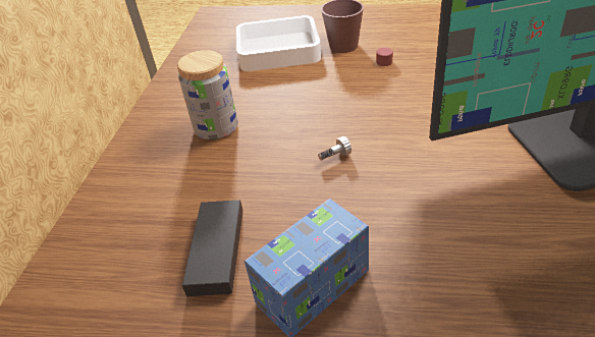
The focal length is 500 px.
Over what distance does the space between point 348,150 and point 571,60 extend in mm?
323

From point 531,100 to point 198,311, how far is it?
0.496 metres

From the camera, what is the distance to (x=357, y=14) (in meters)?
0.947

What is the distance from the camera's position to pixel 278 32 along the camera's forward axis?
3.526 feet

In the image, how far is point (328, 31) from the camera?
0.982 meters

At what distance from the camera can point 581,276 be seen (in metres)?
0.573

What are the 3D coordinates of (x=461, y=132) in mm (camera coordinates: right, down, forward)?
(218, -47, 658)

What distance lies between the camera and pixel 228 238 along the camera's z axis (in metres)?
0.640

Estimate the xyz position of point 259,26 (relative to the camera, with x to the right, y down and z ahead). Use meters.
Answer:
(-0.081, -0.299, 1.063)

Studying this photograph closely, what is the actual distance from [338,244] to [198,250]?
0.189 metres

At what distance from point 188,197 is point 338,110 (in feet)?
0.962

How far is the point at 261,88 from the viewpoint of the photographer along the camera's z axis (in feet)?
3.070

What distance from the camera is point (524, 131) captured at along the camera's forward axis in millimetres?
757

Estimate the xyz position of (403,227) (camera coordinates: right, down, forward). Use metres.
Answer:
(0.139, 0.077, 0.654)

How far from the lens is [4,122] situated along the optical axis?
89.4 centimetres

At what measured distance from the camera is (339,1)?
1002mm

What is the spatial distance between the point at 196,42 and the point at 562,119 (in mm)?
742
